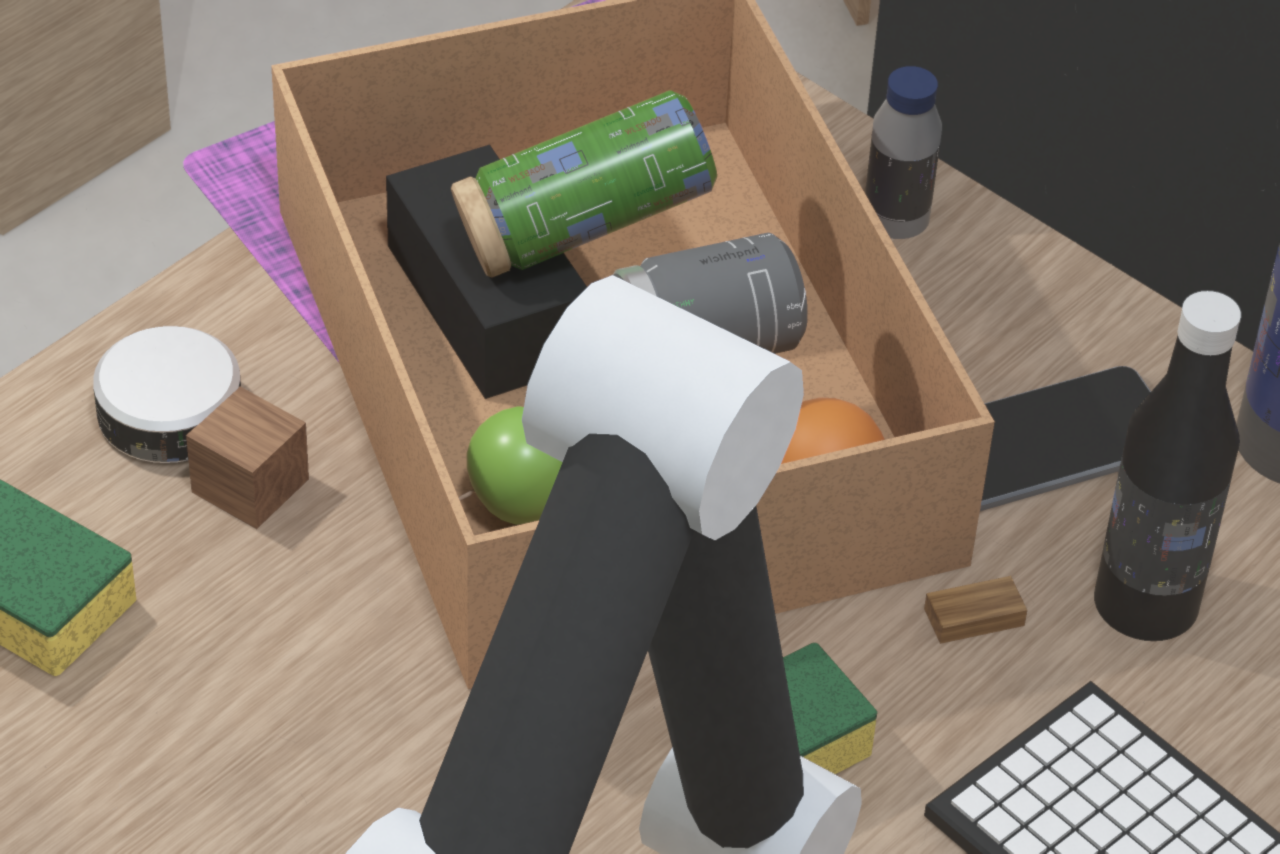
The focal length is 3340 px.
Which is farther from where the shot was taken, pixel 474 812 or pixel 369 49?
pixel 369 49

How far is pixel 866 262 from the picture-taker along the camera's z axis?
1.952 m

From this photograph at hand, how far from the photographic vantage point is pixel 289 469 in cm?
191.2

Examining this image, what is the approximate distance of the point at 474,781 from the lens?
124.8 centimetres

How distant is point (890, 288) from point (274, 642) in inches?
15.96

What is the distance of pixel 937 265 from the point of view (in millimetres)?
2080

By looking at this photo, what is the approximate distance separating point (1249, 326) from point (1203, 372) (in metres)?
0.781

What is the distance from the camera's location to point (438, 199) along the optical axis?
2011 millimetres

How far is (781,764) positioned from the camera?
156.1 centimetres

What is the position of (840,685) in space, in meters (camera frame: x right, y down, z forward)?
(0.108, 0.139, 1.798)

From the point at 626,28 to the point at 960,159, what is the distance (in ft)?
2.037

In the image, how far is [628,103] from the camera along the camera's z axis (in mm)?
2118

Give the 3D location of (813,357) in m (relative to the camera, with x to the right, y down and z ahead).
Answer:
(0.105, -0.042, 2.016)

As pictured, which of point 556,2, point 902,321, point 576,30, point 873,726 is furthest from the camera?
point 556,2

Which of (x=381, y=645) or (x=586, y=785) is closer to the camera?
(x=586, y=785)

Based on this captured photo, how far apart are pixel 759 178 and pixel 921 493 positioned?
1.117 feet

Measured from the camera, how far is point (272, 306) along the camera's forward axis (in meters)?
2.035
